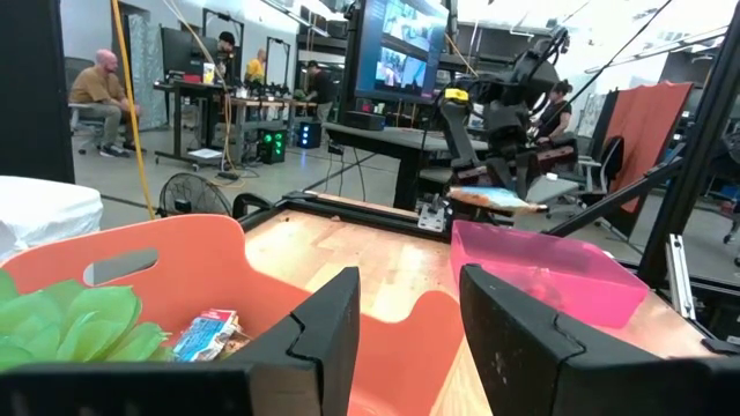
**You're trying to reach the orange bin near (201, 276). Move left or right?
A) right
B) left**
B)

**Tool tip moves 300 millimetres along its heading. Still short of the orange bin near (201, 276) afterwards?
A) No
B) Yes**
A)

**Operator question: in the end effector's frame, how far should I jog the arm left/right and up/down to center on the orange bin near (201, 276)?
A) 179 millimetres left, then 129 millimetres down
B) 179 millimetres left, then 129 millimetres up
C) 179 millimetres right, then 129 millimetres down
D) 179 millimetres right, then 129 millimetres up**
A)

